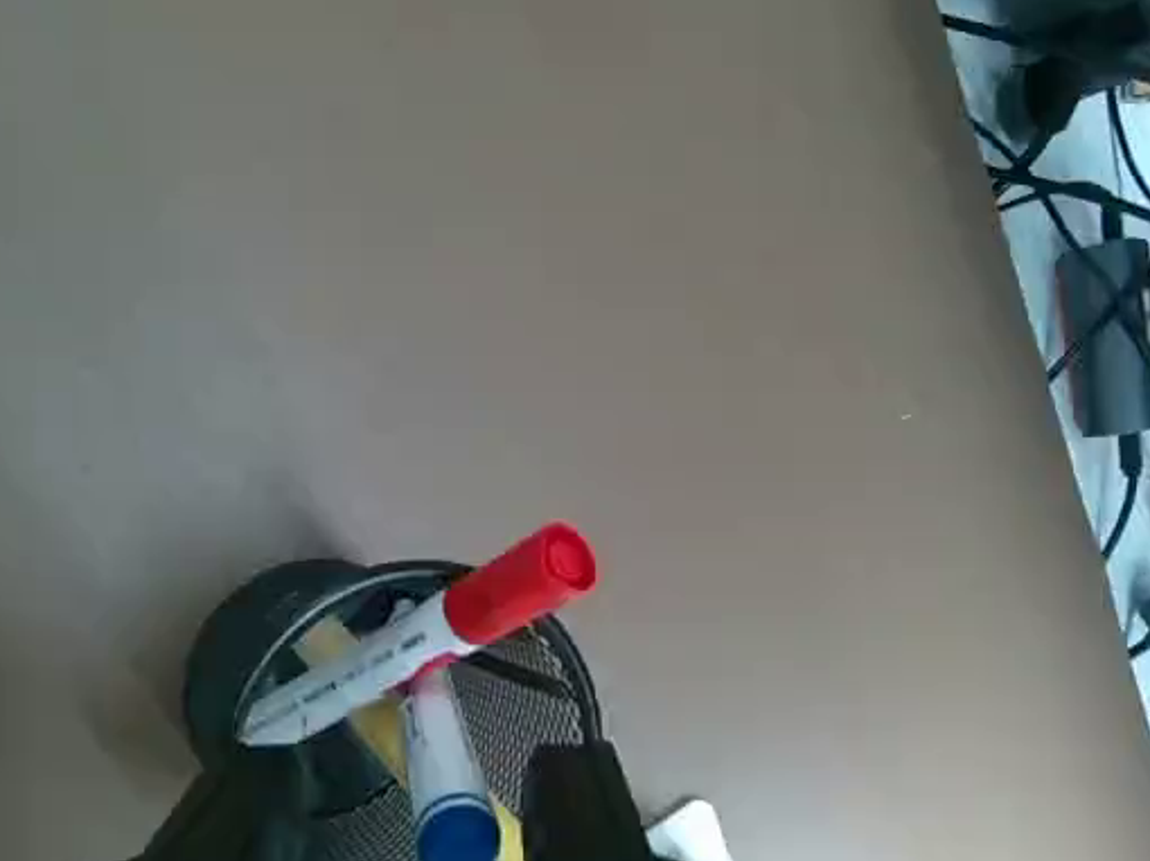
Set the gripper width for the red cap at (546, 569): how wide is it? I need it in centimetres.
1.3 centimetres
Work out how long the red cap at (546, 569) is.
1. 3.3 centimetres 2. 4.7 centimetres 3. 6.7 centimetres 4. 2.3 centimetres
1.
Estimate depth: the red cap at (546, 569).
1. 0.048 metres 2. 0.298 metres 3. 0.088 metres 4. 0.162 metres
4.
